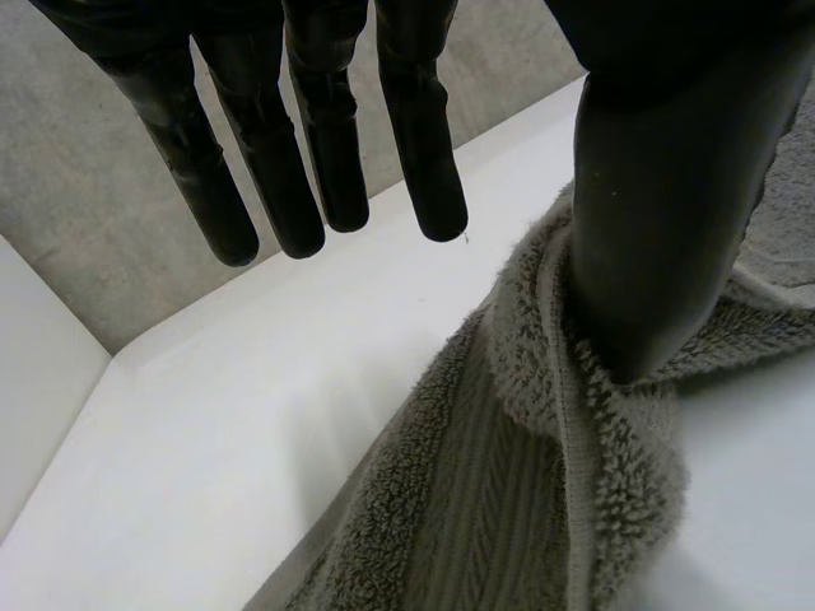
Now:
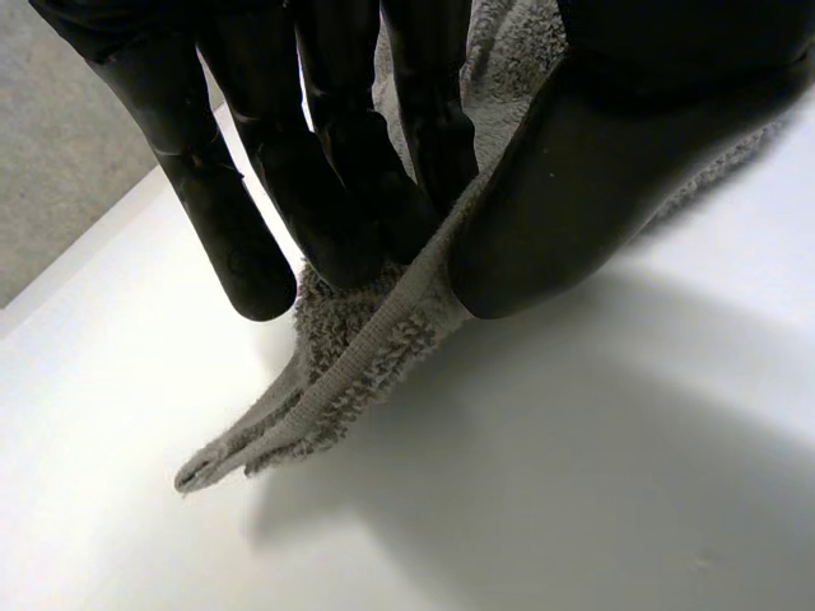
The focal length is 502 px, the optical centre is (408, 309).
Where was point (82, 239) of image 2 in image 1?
[250, 273]
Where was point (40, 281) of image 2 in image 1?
[207, 301]
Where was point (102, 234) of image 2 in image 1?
[269, 275]
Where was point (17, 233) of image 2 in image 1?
[203, 256]
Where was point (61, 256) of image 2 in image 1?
[229, 283]
